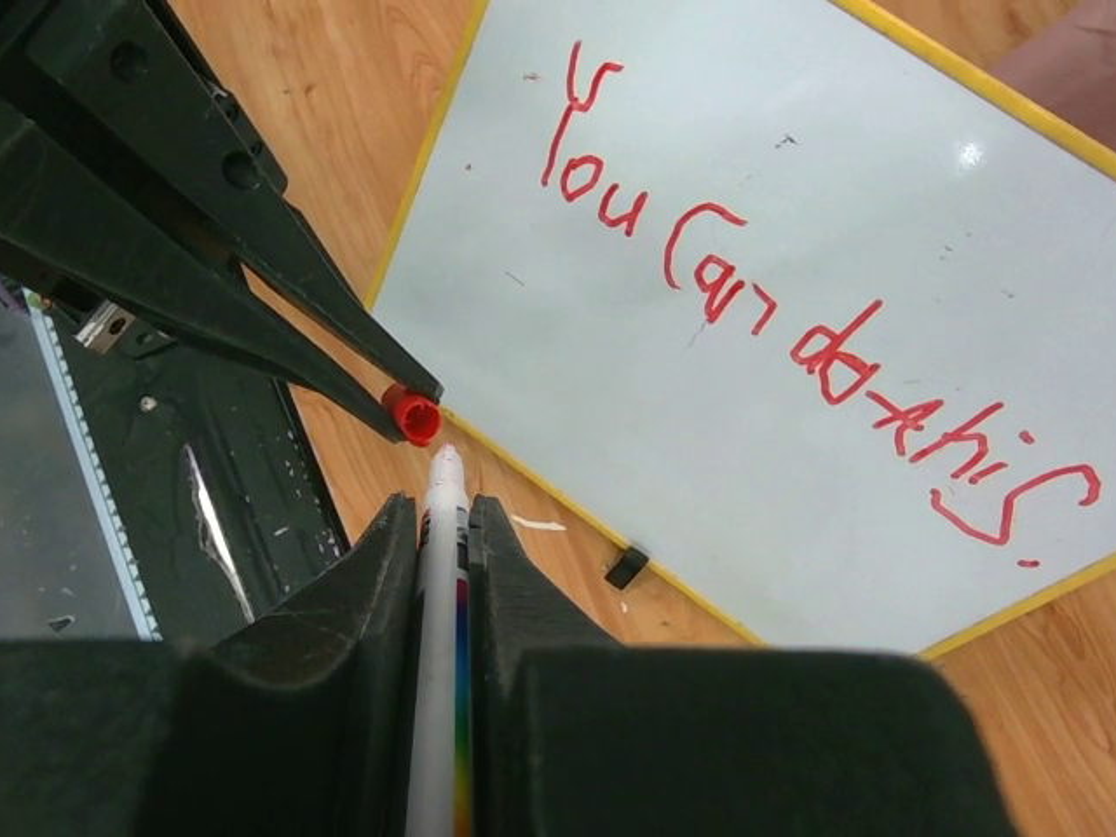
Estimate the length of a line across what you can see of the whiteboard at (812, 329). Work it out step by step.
Real span ≈ 27.5 cm
Edges: (664, 572), (972, 69)
Apparent span = √((972 - 664)² + (572 - 69)²) = 590 px
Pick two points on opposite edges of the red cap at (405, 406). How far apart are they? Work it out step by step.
Real span ≈ 1.8 cm
Edges: (388, 389), (435, 436)
Apparent span = √((435 - 388)² + (436 - 389)²) = 66 px
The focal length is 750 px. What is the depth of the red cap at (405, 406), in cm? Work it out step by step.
Distance from the camera = focal length · real span / apparent span = 750 · 1.8 / 66 = 20.5 cm
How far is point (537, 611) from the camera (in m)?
0.088
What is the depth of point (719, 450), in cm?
36.6
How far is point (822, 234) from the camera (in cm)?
29.2
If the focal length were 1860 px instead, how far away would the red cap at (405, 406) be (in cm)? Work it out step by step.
Distance from the camera = focal length · real span / apparent span = 1860 · 1.8 / 66 = 50.7 cm
